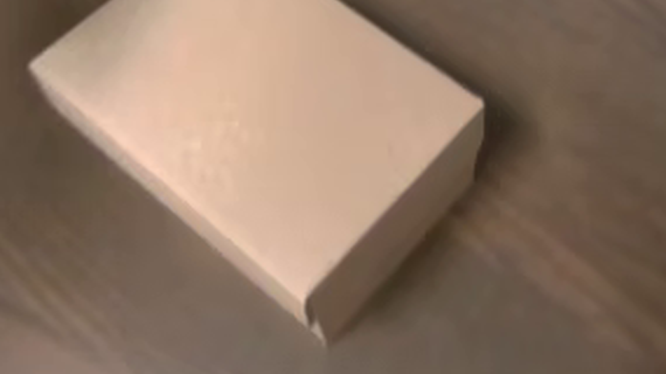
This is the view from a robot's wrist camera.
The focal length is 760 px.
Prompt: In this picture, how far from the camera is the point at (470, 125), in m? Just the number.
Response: 0.379

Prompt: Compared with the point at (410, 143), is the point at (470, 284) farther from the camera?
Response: Yes

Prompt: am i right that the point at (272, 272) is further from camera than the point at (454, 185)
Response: No

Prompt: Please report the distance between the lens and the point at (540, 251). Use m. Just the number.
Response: 0.448

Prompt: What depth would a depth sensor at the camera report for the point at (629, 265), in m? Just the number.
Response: 0.439

